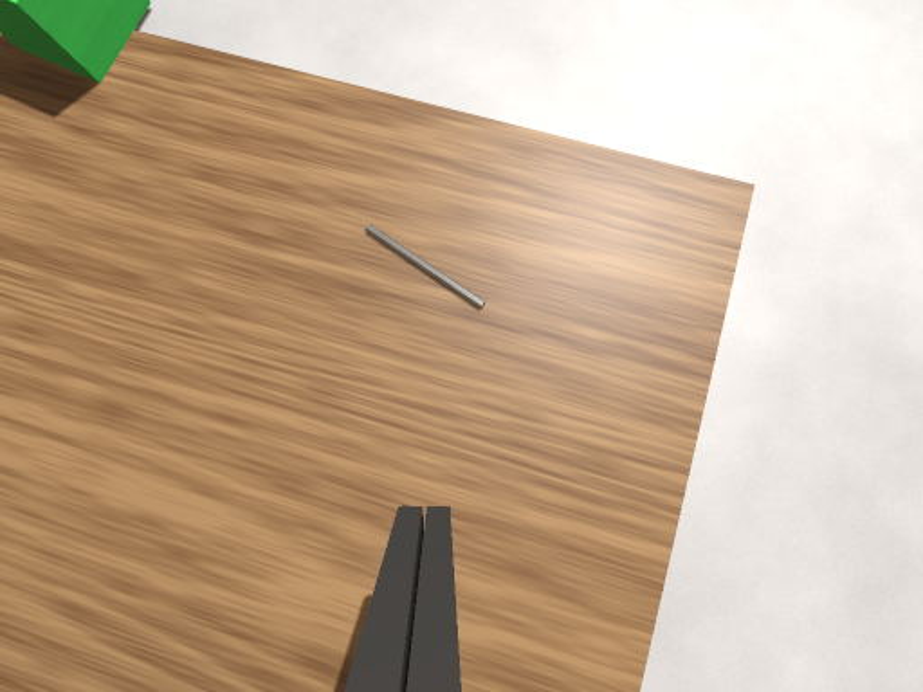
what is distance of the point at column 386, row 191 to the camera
20.3 centimeters.
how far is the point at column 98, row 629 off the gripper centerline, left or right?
Left: 11.1 centimeters.
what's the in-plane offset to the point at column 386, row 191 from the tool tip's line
Left: 2.2 centimeters / up: 5.2 centimeters.
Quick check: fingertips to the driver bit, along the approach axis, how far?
9.6 centimeters.
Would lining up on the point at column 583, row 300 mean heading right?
Yes.
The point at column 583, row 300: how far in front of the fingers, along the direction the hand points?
9.0 centimeters.
